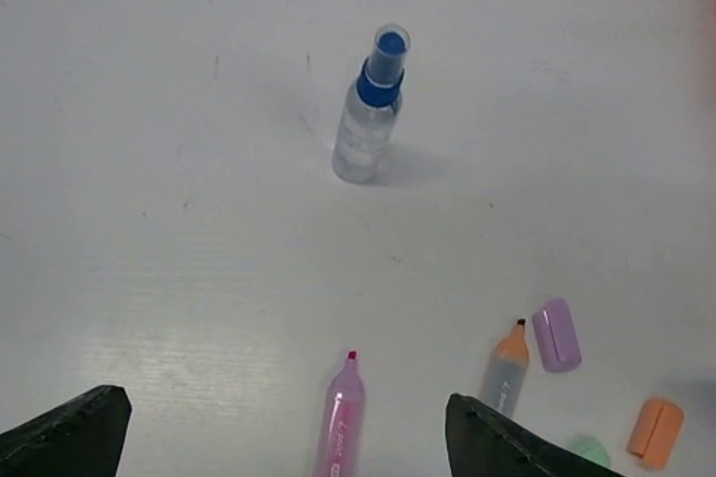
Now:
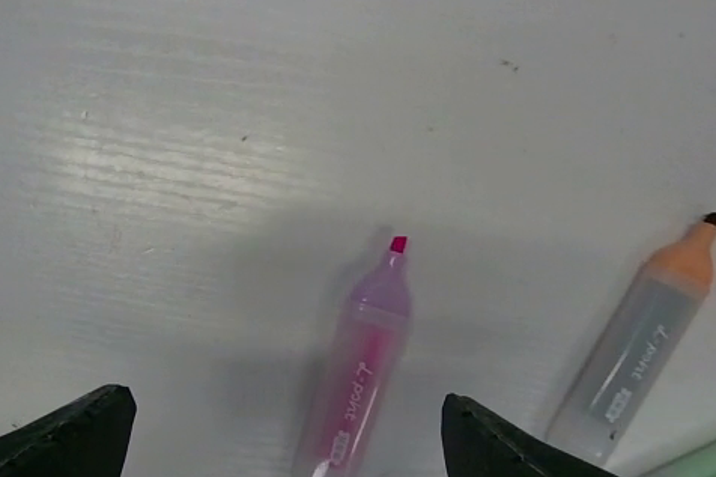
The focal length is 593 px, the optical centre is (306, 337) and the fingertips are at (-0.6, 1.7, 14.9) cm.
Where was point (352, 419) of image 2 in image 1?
[340, 455]
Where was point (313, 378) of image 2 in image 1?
[313, 435]
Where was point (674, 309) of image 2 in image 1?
[512, 373]
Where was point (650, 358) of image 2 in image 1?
[504, 401]
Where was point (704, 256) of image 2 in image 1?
[522, 342]
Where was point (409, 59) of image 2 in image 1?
[342, 262]
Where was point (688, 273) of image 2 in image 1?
[514, 352]
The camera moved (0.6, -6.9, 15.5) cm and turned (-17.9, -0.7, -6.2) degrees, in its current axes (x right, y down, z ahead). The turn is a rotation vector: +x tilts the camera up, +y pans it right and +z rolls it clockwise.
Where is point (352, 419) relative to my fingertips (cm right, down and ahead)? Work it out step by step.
Match in image 1: (340, 455)
Lens distortion: small
With the camera's turn undone = (340, 455) rotated by (17.9, 0.7, 6.2) degrees = (344, 272)
Shift in y = 272 - 419 = -147 px
Pixels from centre = 272 - 337 = -65 px
Depth = (focal length * move down - pixels from centre * move ahead) / shift = (593 * (-6.9) - (-65) * 15.5) / (-147) = (-4091.7 - (-1007.5)) / (-147) = -3084.2 / (-147) = 21.0 cm
Right of the camera = (x - centre x) * depth / focal length = (352 - 306) * 21.0 / 593 = 1.6 cm
Down from the camera = (y - centre y) * depth / focal length = (419 - 337) * 21.0 / 593 = 2.9 cm
From the fingertips = (right, down, depth) - fingertips = (1.6, 2.9, 21.0) - (-0.6, 1.7, 14.9) = (2.2, 1.2, 6.1) cm
Between the fingers? no
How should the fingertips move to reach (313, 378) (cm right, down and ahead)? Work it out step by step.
Match in image 1: (313, 435)
Lens distortion: small
With the camera's turn undone = (313, 435) rotated by (17.9, 0.7, 6.2) degrees = (320, 249)
Shift in y = 249 - 378 = -129 px
Pixels from centre = 249 - 337 = -88 px
Depth = (focal length * move down - pixels from centre * move ahead) / shift = (593 * (-6.9) - (-88) * 15.5) / (-129) = (-4091.7 - (-1364)) / (-129) = -2727.7 / (-129) = 21.1 cm
Right of the camera = (x - centre x) * depth / focal length = (313 - 306) * 21.1 / 593 = 0.2 cm
Down from the camera = (y - centre y) * depth / focal length = (378 - 337) * 21.1 / 593 = 1.5 cm
From the fingertips = (right, down, depth) - fingertips = (0.2, 1.5, 21.1) - (-0.6, 1.7, 14.9) = (0.8, -0.2, 6.2) cm
Between the fingers? no
